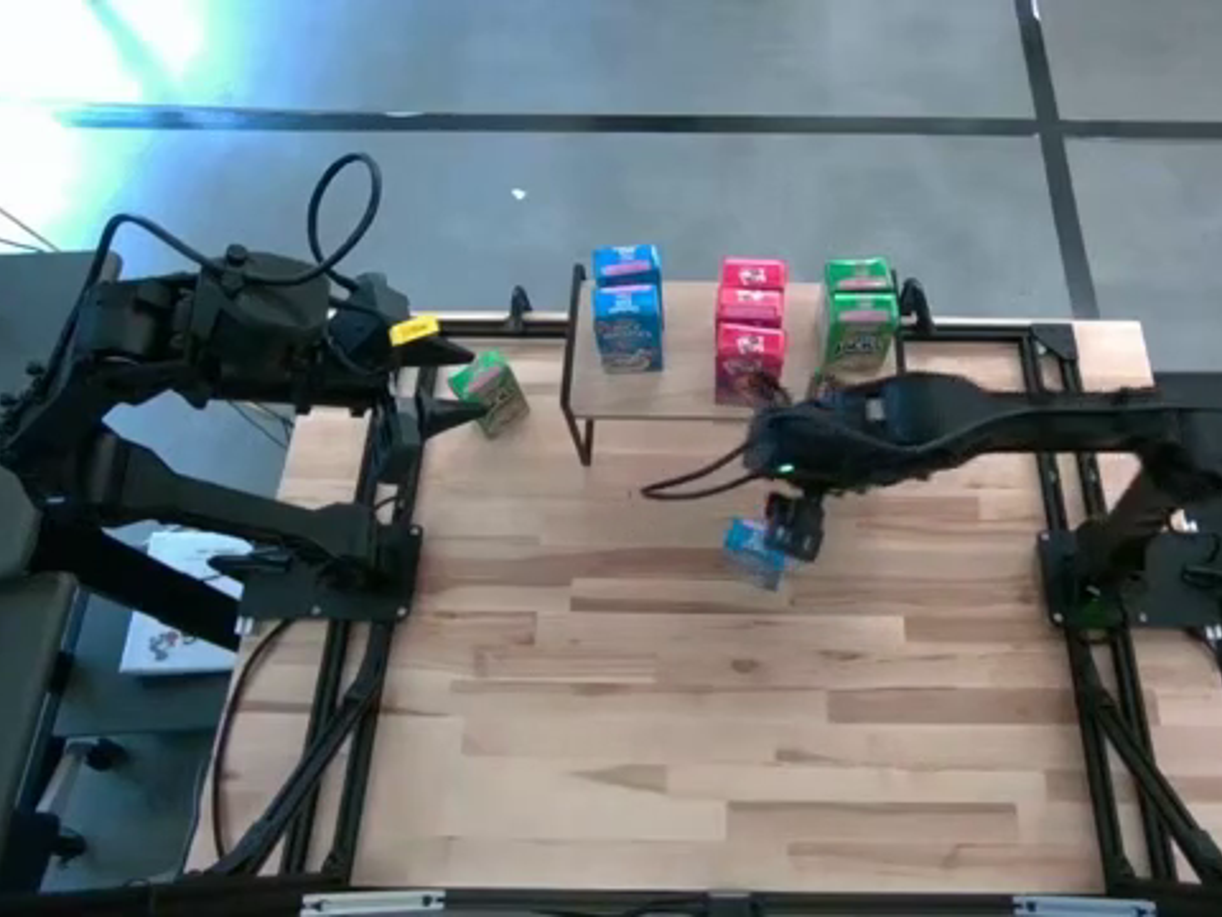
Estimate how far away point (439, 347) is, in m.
0.70
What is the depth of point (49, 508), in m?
0.67
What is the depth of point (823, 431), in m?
0.64
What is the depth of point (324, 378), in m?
0.60
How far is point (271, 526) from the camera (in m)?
0.84
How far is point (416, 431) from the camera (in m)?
0.61
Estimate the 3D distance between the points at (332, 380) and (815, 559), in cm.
44.2
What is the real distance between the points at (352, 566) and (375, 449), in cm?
35.5
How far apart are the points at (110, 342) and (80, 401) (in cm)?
9.5
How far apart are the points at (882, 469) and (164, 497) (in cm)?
65.4
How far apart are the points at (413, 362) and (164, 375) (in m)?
0.20
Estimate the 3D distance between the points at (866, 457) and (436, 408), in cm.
34.5
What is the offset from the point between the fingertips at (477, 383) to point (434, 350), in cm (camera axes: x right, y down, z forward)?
-3.4, -2.8, -1.2
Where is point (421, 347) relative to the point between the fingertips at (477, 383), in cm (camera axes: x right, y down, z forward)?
-4.3, -2.9, -1.8
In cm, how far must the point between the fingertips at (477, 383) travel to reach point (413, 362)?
5.7
